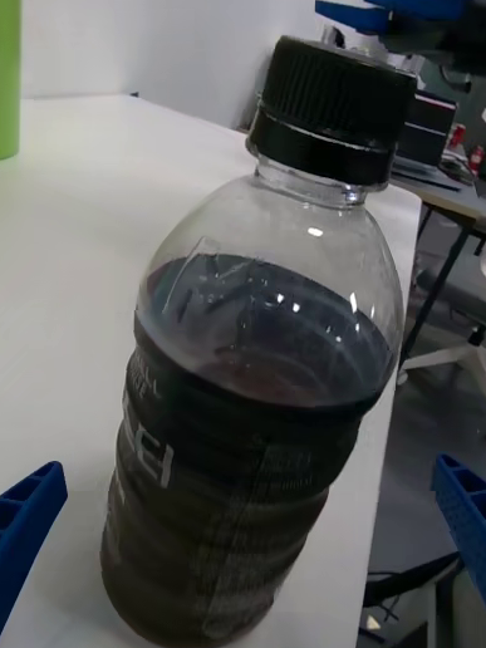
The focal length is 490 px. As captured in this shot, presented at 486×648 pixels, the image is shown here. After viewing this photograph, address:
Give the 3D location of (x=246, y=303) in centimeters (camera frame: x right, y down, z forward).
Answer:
(0.1, -0.4, 10.6)

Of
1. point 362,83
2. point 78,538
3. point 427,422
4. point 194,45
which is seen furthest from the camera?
point 427,422

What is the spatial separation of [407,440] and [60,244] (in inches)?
64.83

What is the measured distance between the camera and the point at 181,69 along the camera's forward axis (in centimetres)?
114.3

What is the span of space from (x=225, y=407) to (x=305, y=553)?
13.3 cm

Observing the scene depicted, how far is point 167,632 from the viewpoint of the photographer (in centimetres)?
15.6

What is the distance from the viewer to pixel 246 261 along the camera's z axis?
107mm

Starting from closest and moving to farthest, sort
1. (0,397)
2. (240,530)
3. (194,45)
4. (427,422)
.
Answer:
(240,530)
(0,397)
(194,45)
(427,422)

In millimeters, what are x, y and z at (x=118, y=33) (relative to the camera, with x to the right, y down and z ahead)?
(-220, -515, 881)

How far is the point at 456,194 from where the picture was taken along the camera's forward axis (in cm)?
175.9

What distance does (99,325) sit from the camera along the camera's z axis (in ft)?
1.012

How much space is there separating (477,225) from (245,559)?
5.749ft

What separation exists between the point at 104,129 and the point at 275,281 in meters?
0.711

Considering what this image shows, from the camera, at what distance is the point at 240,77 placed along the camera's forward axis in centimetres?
148.5

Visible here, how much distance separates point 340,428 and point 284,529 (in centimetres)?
3.6

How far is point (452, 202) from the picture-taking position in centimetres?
166.2

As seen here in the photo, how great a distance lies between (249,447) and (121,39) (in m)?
0.978

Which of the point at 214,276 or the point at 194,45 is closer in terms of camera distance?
the point at 214,276

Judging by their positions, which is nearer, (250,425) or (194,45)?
(250,425)

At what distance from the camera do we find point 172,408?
0.111 metres

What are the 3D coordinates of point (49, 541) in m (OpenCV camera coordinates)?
(-0.073, 0.082, 0.184)

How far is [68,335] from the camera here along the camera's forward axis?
0.962 feet

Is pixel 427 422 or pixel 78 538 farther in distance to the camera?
pixel 427 422
